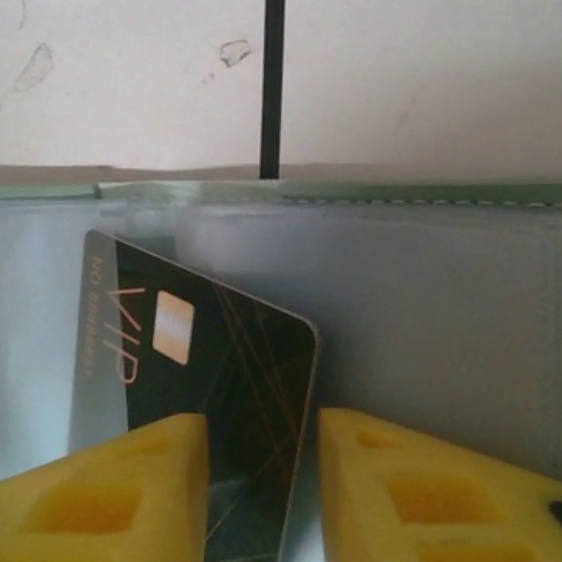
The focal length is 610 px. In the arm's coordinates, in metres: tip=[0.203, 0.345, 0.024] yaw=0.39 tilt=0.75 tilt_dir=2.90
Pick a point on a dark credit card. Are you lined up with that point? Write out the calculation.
Dark credit card: at (218, 338)
Where the gripper would land if lowered vertically: (277, 435)
Error right in the image ≈ -0.011 m
Error up in the image ≈ 0.014 m
Image right, in the arm's axes = (cos(yaw), sin(yaw)) = (cos(0.39), sin(0.39)) = (0.925, 0.380)
Image up, in the arm's axes = (-sin(yaw), cos(yaw)) = (-0.380, 0.925)
Move = error right · image right + error up · image up = -0.011 · (0.925, 0.380) + 0.014 · (-0.380, 0.925) = (-0.015, 0.009) m
New position = tip + move = (0.203, 0.345) + (-0.015, 0.009) = (0.188, 0.354) m
Distance to move = √((-0.015)² + 0.009²) = 0.017 m
Lined up (within 0.02 m)? 0.017 < 0.02, so yes
